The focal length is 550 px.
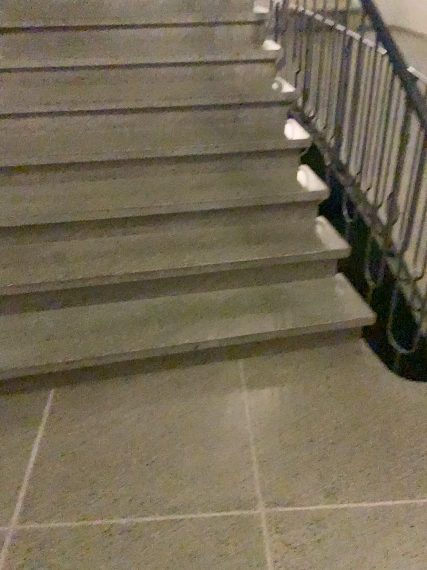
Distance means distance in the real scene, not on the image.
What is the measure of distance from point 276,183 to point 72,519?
170 centimetres

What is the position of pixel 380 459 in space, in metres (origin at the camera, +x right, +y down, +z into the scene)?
(0.55, 0.57, 1.79)

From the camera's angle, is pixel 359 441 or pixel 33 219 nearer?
pixel 359 441

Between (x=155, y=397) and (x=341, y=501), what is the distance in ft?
2.50

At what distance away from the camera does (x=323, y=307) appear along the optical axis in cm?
232

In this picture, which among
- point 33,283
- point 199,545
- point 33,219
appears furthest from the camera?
point 33,219

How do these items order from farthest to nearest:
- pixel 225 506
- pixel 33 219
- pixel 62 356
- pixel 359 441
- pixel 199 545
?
pixel 33 219 > pixel 62 356 > pixel 359 441 > pixel 225 506 > pixel 199 545

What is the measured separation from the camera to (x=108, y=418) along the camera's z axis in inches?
77.5

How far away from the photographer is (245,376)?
215cm

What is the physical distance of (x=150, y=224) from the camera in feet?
8.27

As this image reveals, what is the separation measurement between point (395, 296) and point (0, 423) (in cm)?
155

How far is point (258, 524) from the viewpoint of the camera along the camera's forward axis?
1592 mm

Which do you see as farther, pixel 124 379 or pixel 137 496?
pixel 124 379

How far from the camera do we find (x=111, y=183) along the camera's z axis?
8.39 feet

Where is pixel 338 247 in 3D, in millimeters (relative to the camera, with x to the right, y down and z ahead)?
(560, -167, 2443)

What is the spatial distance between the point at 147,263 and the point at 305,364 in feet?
2.59

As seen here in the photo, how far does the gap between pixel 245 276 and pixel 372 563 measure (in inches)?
50.3

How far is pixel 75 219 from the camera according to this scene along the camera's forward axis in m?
2.48

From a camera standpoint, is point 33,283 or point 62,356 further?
point 33,283

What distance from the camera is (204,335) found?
215 cm

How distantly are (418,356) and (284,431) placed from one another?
64cm

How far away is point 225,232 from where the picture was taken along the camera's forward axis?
248 centimetres

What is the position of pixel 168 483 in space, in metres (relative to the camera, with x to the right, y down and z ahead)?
(-0.14, 0.62, 1.72)
